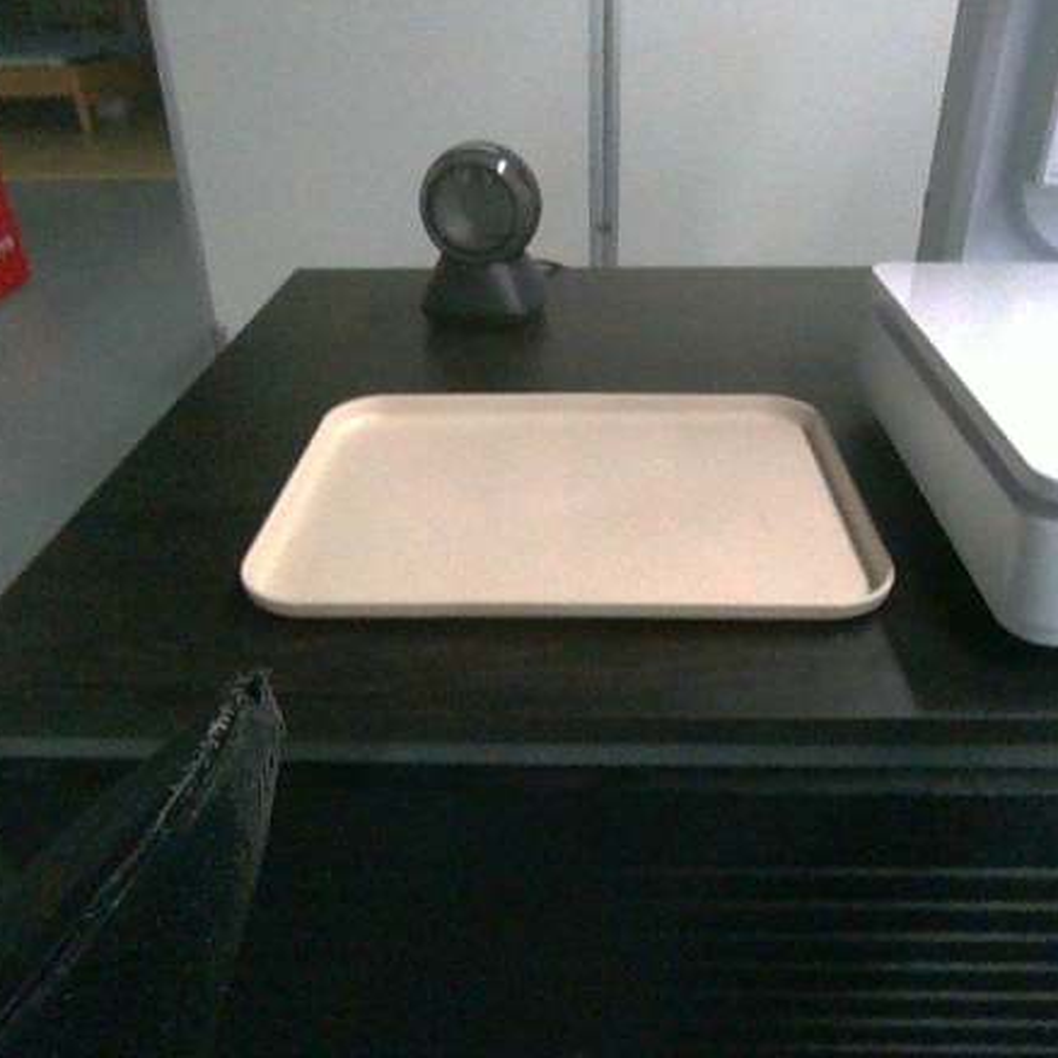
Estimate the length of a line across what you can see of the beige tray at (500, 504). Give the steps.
Actual span ≈ 30.2 cm
Opposite edges: (276, 503), (863, 507)
Span in the image = sqrt((863 - 276)^2 + (507 - 503)^2) = 587 px
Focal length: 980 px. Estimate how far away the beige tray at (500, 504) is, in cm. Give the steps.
Distance from the camera = focal length * actual span / span in the image = 980 * 30.2 / 587 = 50.4 cm
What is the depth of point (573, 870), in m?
0.41
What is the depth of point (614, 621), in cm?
43.4
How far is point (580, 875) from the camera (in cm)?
40.7
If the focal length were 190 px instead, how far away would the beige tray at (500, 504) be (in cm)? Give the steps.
Distance from the camera = focal length * actual span / span in the image = 190 * 30.2 / 587 = 9.8 cm
